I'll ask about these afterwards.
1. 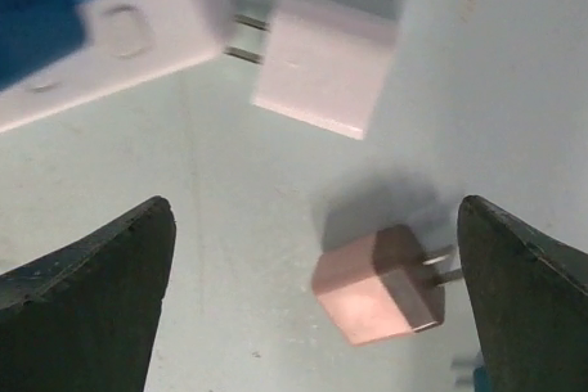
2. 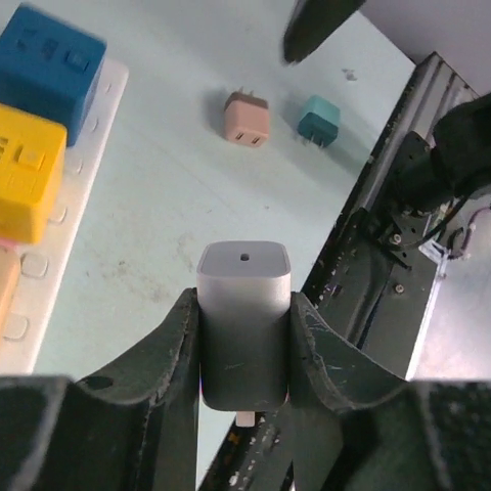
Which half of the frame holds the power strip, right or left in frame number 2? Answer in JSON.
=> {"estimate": "left"}
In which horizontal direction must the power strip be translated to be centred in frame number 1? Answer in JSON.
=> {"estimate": "right"}
